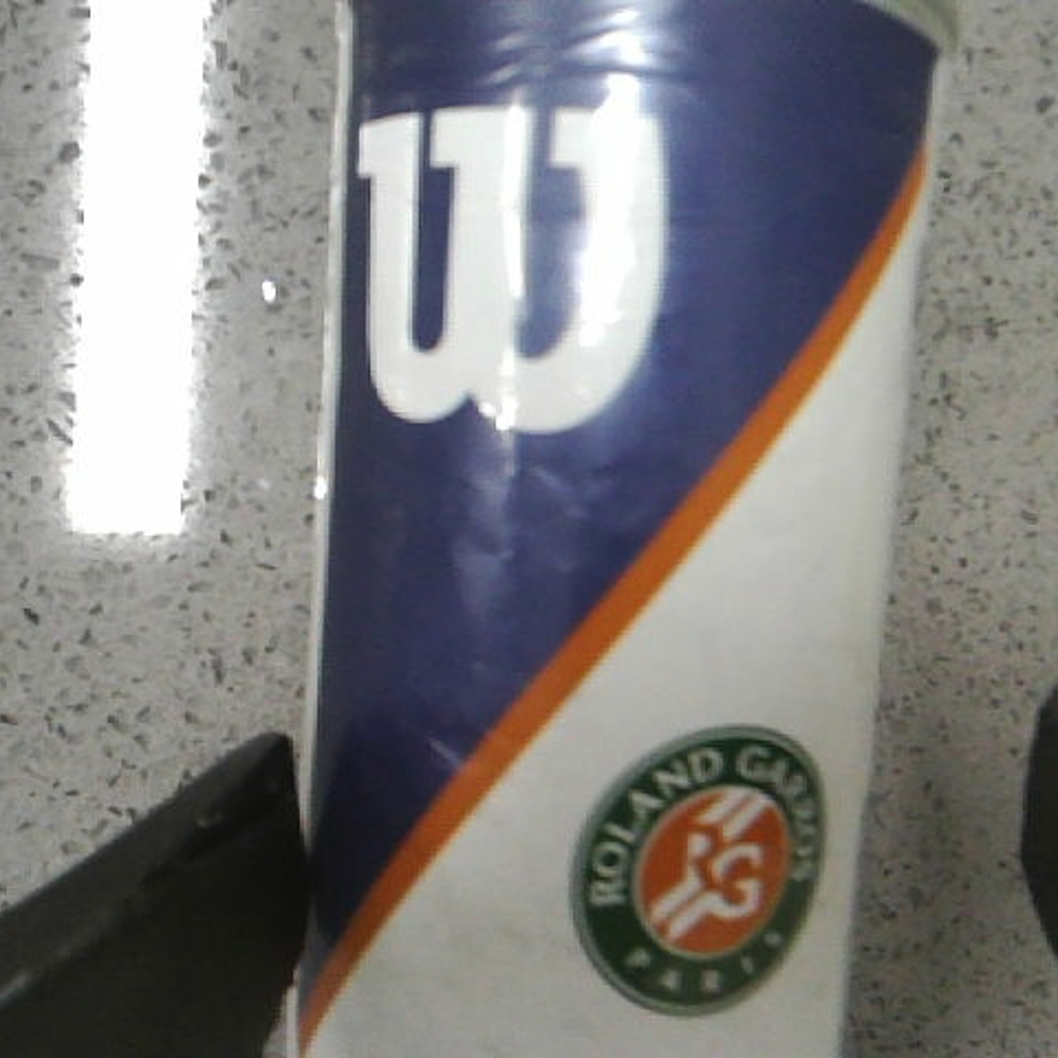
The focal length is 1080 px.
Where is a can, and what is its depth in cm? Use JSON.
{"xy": [631, 221], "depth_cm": 9.9}
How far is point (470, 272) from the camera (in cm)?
10.1
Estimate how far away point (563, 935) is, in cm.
10.8
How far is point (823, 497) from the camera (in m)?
0.111
